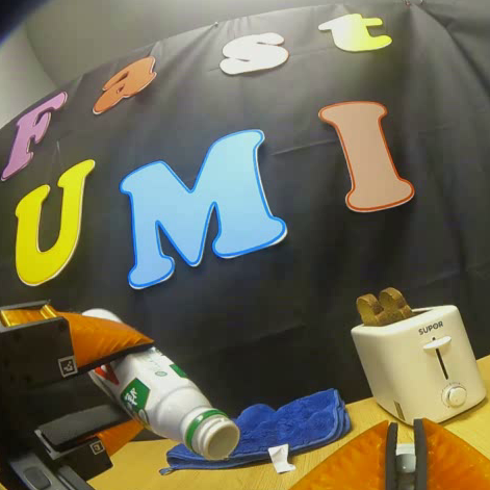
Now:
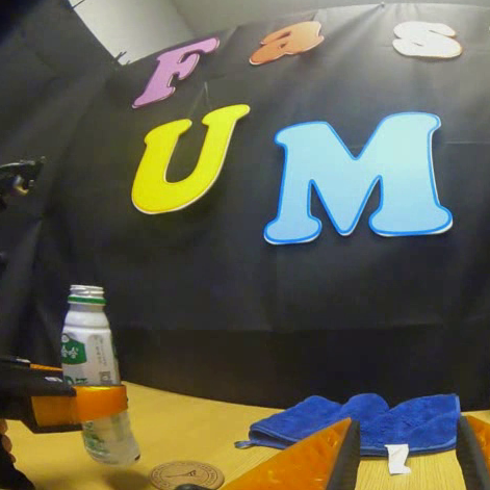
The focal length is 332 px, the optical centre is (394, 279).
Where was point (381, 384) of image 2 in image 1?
[267, 392]
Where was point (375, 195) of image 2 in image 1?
[213, 221]
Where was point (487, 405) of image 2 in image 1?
[368, 393]
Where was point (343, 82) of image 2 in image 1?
[176, 115]
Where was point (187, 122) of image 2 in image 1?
[46, 187]
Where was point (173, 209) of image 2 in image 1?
[50, 277]
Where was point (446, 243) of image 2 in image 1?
[289, 250]
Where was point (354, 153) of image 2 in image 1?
[189, 186]
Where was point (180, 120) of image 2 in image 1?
[40, 186]
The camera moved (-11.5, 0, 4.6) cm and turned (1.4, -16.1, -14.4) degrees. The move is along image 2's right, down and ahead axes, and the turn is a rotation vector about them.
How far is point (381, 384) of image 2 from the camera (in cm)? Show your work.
Match in image 1: (267, 392)
Lens distortion: too large to triangulate
Estimated depth ≈ 60.7 cm
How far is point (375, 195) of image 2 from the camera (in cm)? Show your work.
Match in image 1: (213, 221)
Lens distortion: too large to triangulate
Estimated depth ≈ 65.1 cm
